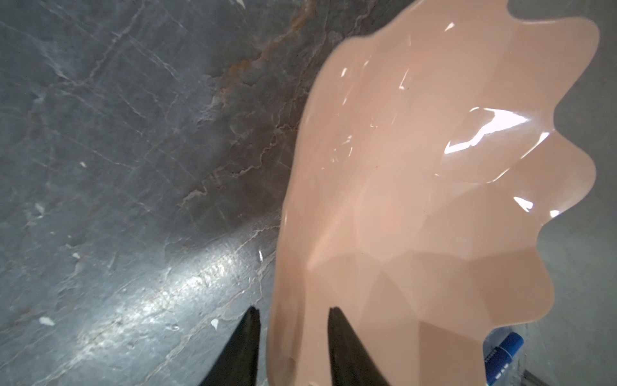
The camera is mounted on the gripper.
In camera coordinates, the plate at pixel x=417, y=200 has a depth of 16 cm.
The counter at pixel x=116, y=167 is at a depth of 11 cm.
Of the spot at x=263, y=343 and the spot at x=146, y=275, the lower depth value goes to the spot at x=146, y=275.
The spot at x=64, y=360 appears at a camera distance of 11 cm.
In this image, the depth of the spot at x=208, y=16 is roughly 11 cm.
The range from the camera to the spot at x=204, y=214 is 12 cm.
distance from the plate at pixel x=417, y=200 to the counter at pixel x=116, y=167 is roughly 18 cm
